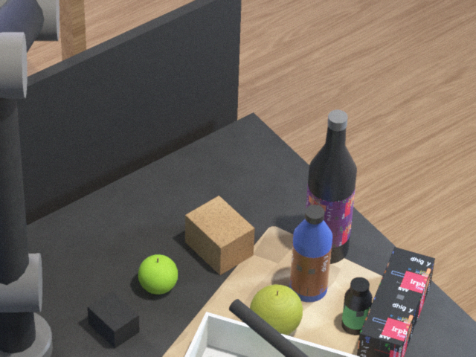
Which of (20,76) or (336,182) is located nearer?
(20,76)

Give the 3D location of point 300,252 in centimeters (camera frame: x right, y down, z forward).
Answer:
(9.8, 11.6, 268.2)

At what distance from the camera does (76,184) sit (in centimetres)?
297.7

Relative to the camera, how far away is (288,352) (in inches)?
98.87

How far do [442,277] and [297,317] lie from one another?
1.261 m

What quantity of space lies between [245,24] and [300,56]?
18.4 centimetres

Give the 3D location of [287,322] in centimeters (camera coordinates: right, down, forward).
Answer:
(7.7, 22.3, 266.0)

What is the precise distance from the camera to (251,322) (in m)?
2.543

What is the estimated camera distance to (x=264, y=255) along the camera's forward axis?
2.827m

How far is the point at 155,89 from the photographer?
2952 millimetres

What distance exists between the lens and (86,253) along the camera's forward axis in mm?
2820

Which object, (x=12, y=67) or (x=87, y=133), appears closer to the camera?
(x=12, y=67)

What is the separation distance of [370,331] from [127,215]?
1.613 ft

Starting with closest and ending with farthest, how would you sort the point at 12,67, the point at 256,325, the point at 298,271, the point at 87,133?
the point at 12,67 → the point at 256,325 → the point at 298,271 → the point at 87,133

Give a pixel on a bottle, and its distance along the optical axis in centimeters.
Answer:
(311, 256), 267.9 centimeters

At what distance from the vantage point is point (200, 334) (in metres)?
2.620

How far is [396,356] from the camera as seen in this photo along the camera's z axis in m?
2.640

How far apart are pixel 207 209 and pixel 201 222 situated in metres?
0.030
